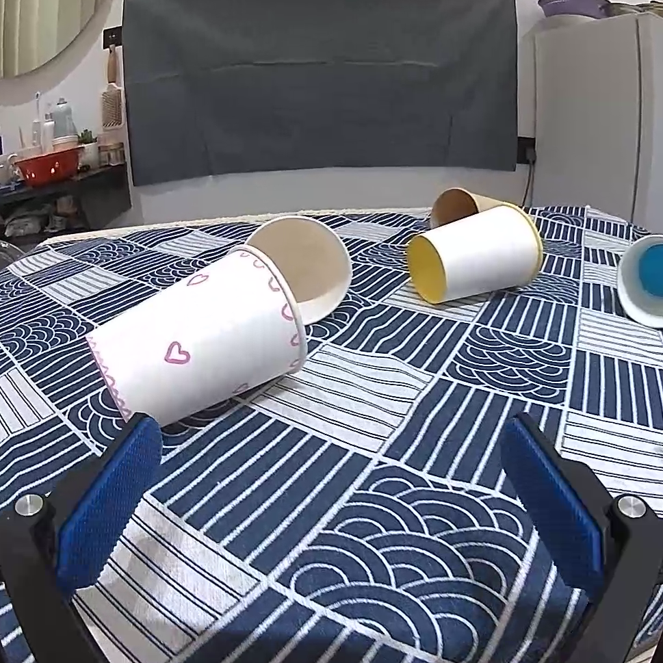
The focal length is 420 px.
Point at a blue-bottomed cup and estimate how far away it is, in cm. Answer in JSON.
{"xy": [659, 281], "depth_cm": 31.1}
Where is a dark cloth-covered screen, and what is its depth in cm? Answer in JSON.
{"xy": [323, 72], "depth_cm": 102.9}
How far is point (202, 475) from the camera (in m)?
0.16
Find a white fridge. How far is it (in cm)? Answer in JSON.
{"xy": [638, 127], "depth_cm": 72.9}
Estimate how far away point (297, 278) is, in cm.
29.7
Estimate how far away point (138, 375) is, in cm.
15.8
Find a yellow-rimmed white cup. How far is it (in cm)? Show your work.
Location: (474, 264)
Opposite edges: (461, 219), (488, 293)
Span in pixels = sqrt((488 - 461)^2 + (293 - 219)^2) = 79 px
Physical span: about 6.0 cm
Distance = focal length * physical span / span in pixels = 420 * 6.0 / 79 = 31.9 cm
